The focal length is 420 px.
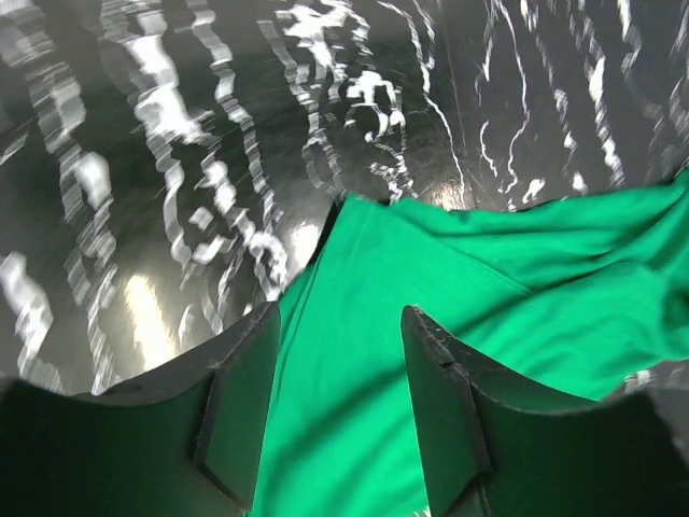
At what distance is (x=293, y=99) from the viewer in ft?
0.88

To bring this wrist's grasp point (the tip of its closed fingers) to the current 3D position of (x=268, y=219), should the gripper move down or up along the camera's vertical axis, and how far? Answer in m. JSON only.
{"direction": "up", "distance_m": 0.047}

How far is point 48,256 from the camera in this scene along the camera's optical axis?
0.24 metres

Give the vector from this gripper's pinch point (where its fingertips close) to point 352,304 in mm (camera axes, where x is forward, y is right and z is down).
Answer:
(141, 6, 10)

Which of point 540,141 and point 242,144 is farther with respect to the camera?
point 540,141

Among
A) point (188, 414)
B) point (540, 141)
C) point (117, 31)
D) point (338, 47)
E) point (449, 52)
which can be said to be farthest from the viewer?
point (540, 141)

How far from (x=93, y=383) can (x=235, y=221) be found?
13.3 cm

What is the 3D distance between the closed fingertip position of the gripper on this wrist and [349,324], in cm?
14.4

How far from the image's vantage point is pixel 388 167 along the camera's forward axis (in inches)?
11.45

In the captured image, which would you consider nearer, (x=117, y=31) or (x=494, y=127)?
(x=117, y=31)

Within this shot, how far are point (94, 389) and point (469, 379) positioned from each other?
25.6cm

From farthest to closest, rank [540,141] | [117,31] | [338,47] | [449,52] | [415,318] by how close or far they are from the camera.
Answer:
[540,141]
[449,52]
[338,47]
[117,31]
[415,318]

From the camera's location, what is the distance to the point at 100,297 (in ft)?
0.83

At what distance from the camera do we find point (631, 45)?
33.4 cm

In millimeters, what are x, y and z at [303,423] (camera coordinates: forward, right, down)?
(286, -29, 110)

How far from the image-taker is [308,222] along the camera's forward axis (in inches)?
11.04

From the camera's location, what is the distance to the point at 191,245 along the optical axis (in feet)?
0.86

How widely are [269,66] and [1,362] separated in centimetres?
23.8

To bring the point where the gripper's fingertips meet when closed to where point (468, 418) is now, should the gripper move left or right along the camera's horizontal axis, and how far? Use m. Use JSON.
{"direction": "right", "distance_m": 0.023}

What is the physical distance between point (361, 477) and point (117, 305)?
0.20m

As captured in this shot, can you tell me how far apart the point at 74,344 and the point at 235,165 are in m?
0.15

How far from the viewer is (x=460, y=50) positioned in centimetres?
29.5

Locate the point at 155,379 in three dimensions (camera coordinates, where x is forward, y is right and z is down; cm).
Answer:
(8.0, -3.6, 2.2)

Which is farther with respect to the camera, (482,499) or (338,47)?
(338,47)

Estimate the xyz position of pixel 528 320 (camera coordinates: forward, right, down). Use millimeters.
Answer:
(308, 134, 43)

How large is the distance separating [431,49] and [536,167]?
0.395 feet

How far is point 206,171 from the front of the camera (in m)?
0.26
